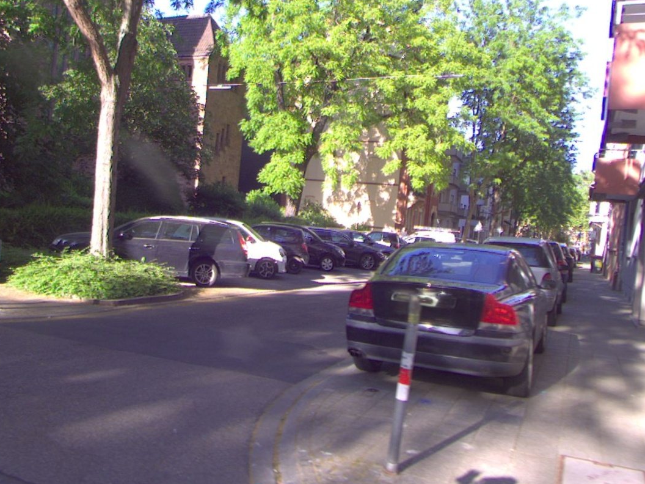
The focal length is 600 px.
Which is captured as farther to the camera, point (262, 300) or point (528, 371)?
point (262, 300)

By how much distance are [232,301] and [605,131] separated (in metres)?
7.17

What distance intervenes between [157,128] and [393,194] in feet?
90.4

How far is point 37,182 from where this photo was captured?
18.9 meters

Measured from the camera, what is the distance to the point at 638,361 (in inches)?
328

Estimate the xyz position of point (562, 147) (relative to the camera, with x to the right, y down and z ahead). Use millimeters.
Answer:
(21733, -8279, 56332)

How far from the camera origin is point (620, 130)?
30.9 ft

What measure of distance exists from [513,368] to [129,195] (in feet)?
67.7

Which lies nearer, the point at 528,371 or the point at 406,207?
the point at 528,371

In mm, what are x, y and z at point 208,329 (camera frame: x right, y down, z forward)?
(-1620, 1193, 8435)

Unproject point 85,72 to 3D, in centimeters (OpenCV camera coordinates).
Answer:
(-509, -349, 1261)

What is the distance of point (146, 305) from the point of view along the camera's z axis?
10458 millimetres

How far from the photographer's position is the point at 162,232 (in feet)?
45.4

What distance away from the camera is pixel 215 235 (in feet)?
46.1

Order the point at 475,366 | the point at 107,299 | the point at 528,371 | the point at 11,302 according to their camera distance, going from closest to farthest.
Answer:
1. the point at 475,366
2. the point at 528,371
3. the point at 11,302
4. the point at 107,299

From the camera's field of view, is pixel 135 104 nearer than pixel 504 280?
No

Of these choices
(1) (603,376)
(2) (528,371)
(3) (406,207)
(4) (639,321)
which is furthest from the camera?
(3) (406,207)

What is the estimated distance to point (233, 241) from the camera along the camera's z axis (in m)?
14.0

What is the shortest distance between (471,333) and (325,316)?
18.0 ft

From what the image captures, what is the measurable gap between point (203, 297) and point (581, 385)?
24.7 feet

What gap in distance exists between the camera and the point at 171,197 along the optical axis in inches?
958

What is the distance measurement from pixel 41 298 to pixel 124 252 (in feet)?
9.42

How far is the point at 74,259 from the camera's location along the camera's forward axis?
37.1ft
